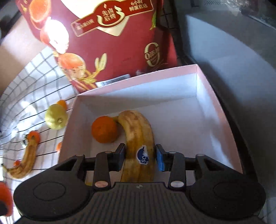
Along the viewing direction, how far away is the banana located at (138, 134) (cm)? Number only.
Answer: 15.8
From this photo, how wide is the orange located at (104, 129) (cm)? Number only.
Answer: 4.2
